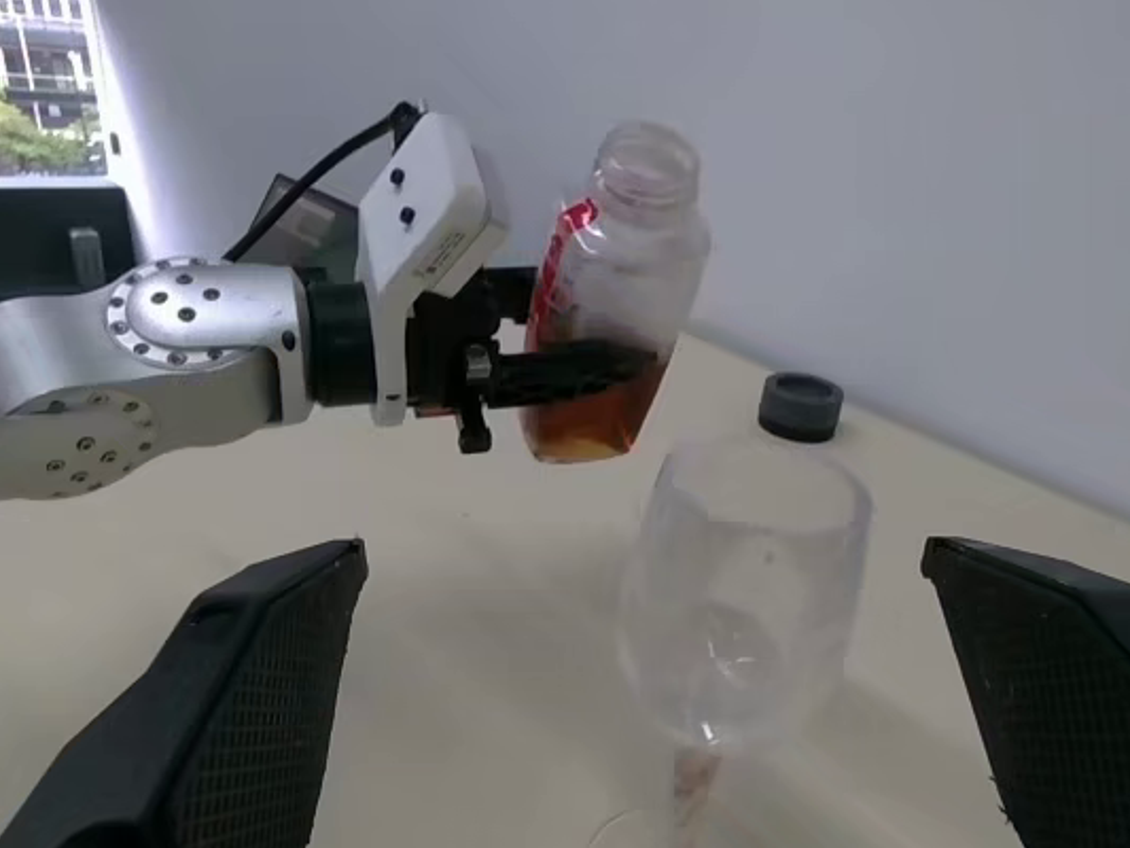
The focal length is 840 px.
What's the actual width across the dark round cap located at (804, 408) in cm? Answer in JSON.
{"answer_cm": 5.8}
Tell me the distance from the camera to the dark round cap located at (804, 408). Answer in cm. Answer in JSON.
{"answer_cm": 62.1}
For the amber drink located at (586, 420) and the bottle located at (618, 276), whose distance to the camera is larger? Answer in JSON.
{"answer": "amber drink"}
